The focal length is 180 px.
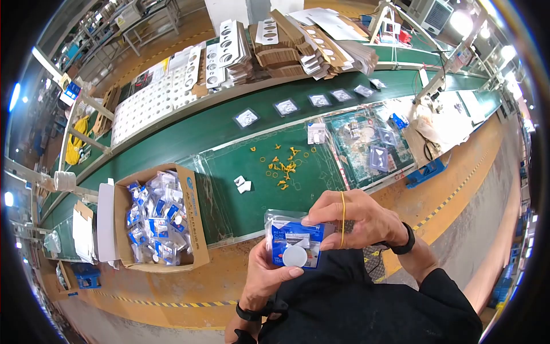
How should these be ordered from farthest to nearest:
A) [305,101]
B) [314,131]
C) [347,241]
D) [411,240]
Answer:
[305,101] → [314,131] → [411,240] → [347,241]

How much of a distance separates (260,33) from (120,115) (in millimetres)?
1042

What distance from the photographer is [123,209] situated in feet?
1.943

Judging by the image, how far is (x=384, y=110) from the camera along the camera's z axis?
0.764 meters

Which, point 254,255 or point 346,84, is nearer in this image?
point 254,255

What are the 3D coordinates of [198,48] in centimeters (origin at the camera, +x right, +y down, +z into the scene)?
(-49.7, -79.9, 88.3)

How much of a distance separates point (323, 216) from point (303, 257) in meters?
0.074

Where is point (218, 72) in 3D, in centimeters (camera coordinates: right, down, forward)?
(-29.7, -52.9, 81.7)

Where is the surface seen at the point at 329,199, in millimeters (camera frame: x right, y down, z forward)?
(75, 40, 225)

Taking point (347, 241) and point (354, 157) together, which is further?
point (354, 157)

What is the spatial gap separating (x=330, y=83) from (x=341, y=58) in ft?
0.589

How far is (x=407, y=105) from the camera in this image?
2.503ft

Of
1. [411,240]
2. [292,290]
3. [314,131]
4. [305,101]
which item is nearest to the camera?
[411,240]

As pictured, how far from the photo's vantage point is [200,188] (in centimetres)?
70.4

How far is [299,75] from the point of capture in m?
0.720

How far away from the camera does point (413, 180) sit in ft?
4.324

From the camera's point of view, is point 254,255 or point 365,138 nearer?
point 254,255

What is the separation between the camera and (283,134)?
2.460ft

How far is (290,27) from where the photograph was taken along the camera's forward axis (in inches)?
22.22

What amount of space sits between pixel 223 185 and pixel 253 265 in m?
0.494

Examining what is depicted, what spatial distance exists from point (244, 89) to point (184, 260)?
0.803 metres

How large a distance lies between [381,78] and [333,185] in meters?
0.748

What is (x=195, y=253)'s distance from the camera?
0.504 m
